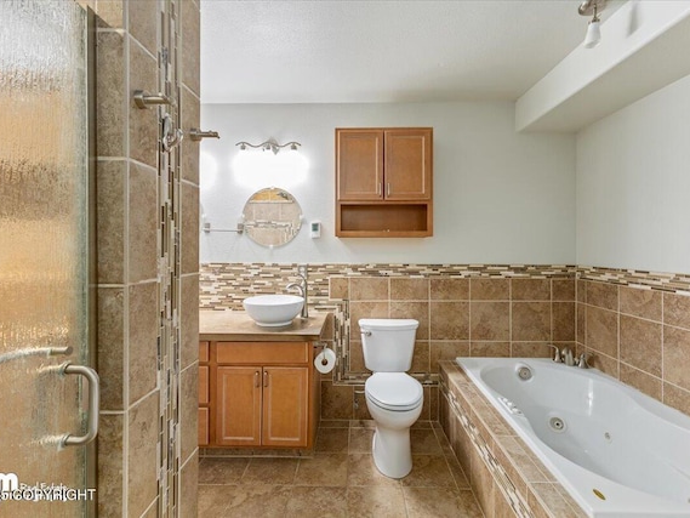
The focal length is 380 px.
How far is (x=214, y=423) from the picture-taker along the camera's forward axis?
2.40 metres

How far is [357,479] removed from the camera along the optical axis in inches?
87.0

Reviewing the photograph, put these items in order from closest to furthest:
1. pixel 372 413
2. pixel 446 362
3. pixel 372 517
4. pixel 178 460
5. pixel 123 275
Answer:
pixel 123 275 → pixel 178 460 → pixel 372 517 → pixel 372 413 → pixel 446 362

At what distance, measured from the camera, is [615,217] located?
2466mm

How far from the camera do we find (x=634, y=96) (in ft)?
7.17

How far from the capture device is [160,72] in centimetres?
102

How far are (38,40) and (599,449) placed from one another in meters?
2.90

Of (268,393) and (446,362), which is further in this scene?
(446,362)

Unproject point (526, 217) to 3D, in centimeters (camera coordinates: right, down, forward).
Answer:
(141, -32, 292)

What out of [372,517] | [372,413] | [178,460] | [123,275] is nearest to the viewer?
[123,275]

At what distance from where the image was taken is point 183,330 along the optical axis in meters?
1.15

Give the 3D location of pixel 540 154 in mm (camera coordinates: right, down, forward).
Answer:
(1509, -805, 2908)

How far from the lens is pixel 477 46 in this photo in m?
2.14

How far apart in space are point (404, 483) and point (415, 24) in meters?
2.51

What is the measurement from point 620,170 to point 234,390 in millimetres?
2842

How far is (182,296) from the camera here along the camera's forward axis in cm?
114

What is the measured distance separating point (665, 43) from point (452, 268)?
1738mm

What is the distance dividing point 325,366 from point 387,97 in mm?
2005

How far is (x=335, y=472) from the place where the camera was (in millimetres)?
2284

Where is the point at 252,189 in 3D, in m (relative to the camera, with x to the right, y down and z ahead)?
(-0.73, -0.55, 3.03)

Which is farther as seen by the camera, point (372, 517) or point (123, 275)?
point (372, 517)

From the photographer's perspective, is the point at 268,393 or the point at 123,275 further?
the point at 268,393

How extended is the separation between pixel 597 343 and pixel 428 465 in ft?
4.73
